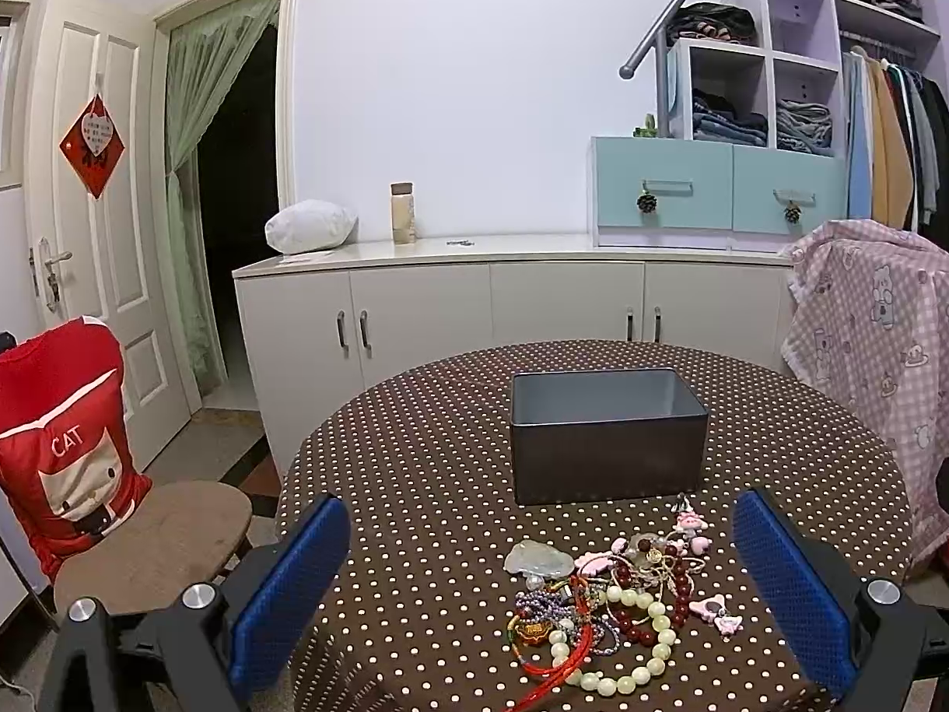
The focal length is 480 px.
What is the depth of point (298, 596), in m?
0.079
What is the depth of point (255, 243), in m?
2.009
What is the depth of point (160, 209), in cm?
163.8
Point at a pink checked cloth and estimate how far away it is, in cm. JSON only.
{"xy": [944, 362], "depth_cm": 68.0}
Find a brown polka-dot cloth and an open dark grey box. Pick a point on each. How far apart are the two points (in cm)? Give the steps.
Brown polka-dot cloth: at (423, 502), depth ~ 34.0 cm
Open dark grey box: at (606, 436), depth ~ 32.2 cm
Difference across the image ~ 14.3 cm
Depth difference = 34.0 - 32.2 = 1.8 cm
Straight-line distance = sqrt(difference across the image**2 + depth difference**2) = sqrt(14.3**2 + 1.8**2) = 14.4 cm
